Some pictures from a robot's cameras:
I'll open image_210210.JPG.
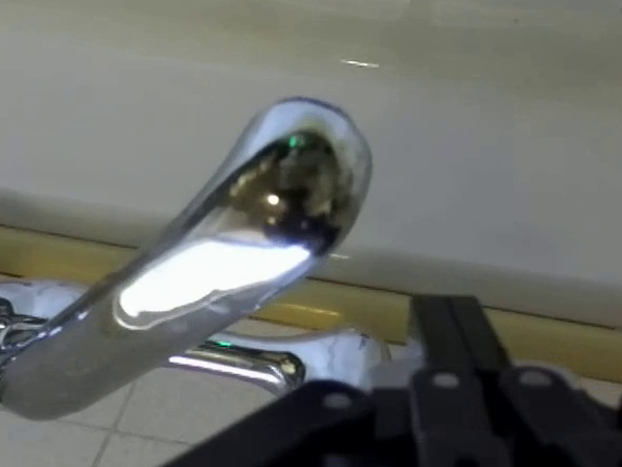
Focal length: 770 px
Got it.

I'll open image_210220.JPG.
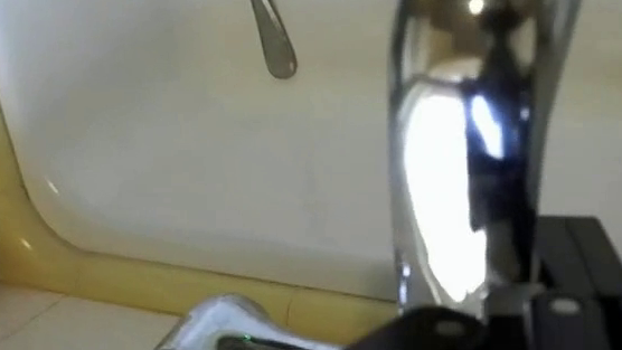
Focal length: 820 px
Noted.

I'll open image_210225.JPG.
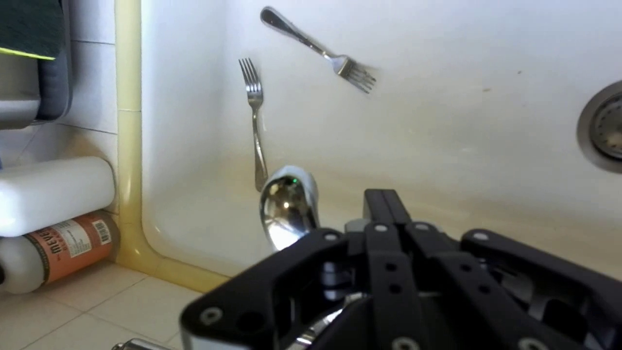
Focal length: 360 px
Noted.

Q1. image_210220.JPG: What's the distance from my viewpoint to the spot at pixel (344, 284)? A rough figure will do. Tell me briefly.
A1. Around 18 inches.

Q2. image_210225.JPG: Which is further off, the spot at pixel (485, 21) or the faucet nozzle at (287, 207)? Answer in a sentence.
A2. The spot at pixel (485, 21) lies farther out.

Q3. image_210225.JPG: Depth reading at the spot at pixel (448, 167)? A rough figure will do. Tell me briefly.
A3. Somewhere near 20 inches.

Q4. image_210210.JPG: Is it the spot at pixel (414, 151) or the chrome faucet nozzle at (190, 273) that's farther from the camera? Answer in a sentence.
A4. That would be the spot at pixel (414, 151).

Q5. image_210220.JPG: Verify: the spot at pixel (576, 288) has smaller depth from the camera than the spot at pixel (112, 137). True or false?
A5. true

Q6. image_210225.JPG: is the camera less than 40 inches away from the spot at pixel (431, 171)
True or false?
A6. true

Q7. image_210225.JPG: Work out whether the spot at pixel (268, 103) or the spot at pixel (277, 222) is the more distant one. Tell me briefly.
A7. the spot at pixel (268, 103)

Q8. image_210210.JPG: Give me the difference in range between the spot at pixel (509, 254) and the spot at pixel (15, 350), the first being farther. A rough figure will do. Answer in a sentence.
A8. I'd say 7 inches.

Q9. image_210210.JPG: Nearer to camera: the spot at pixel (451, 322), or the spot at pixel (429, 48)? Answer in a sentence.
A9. The spot at pixel (451, 322) is nearer.

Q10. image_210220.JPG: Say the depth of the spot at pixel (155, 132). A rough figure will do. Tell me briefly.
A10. Estimated at 23 inches.

